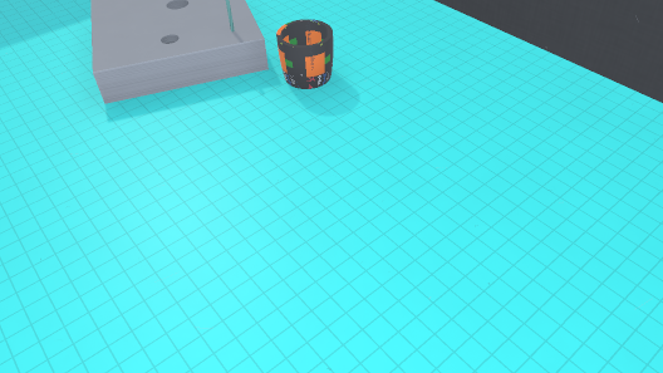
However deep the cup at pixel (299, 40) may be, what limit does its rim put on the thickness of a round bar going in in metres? 0.051
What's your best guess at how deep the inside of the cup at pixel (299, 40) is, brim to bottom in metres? 0.052
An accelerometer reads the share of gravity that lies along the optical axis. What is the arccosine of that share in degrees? 45
